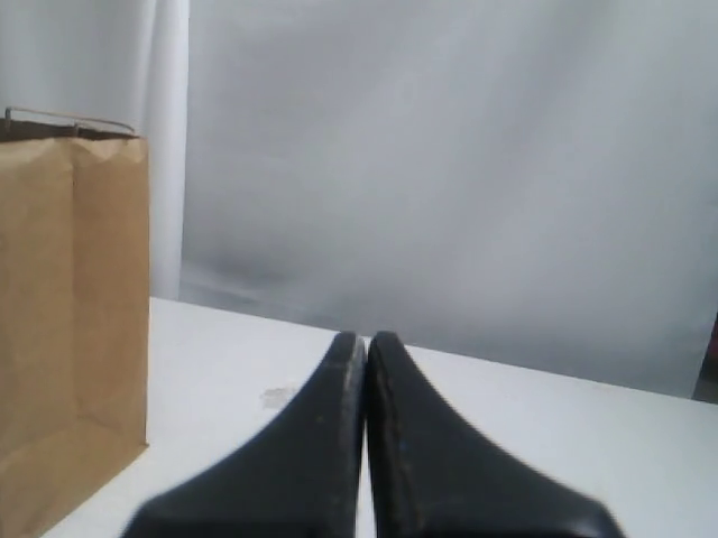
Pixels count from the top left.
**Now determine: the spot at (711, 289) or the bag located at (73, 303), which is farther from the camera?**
spot at (711, 289)

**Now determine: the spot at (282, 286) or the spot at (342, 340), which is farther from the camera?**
spot at (282, 286)

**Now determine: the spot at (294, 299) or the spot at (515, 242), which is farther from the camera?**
spot at (294, 299)

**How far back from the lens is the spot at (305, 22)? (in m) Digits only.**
0.801

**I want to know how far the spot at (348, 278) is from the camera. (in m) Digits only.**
0.880

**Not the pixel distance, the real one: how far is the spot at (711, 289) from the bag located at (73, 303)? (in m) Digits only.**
0.744

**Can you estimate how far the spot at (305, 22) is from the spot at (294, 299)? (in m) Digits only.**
0.430

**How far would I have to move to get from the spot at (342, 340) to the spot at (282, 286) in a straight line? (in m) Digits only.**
0.814

